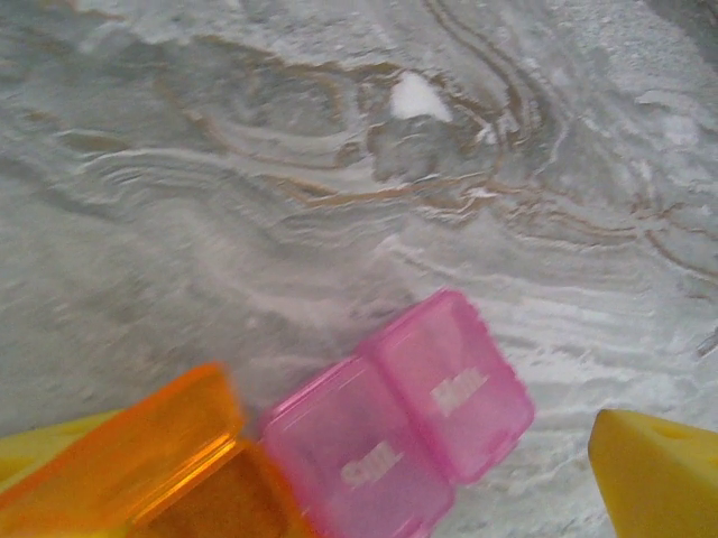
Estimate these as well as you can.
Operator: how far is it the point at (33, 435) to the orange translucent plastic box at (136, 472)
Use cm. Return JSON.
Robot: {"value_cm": 1.9}
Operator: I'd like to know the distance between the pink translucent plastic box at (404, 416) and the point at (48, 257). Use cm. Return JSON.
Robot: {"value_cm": 8.6}
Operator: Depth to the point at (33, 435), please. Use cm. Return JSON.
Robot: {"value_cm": 7.3}
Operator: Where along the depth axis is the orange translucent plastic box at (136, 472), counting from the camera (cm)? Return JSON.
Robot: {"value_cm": 8.2}
